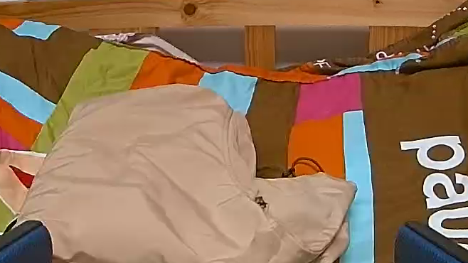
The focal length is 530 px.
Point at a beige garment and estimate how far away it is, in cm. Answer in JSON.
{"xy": [151, 202], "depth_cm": 41.3}
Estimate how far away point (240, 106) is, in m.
0.72
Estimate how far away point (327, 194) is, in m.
0.47
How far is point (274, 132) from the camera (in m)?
0.65
